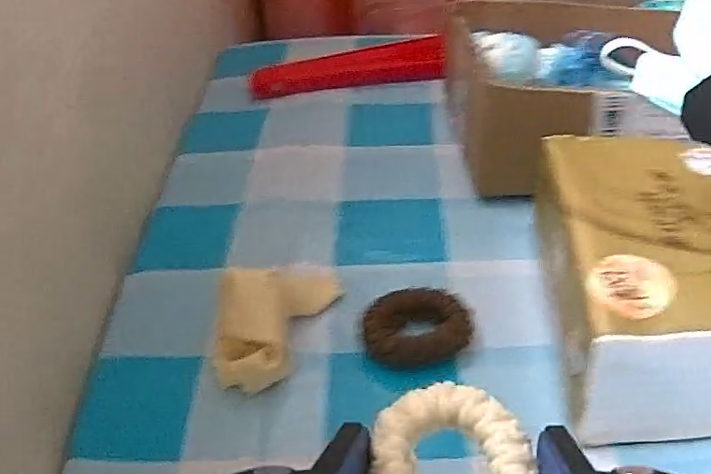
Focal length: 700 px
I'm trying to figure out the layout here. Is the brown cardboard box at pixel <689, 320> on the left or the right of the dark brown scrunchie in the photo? right
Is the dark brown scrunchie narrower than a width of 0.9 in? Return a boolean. false
